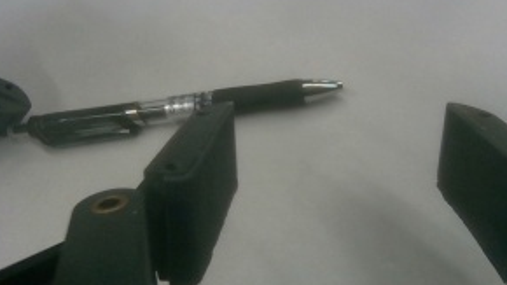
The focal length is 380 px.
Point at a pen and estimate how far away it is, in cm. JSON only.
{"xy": [116, 121], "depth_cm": 16.2}
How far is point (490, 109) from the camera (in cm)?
15.0
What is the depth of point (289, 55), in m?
0.183
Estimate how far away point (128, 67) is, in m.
0.194
